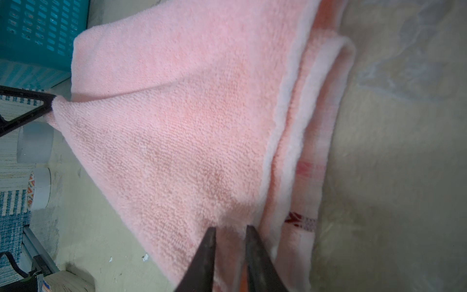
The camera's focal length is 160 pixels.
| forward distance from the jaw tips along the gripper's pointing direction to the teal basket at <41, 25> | 25.7 centimetres |
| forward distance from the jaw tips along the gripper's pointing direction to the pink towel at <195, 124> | 4.0 centimetres |
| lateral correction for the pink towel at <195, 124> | left |
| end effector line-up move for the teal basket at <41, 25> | left: 30.1 centimetres; up: 12.8 centimetres |
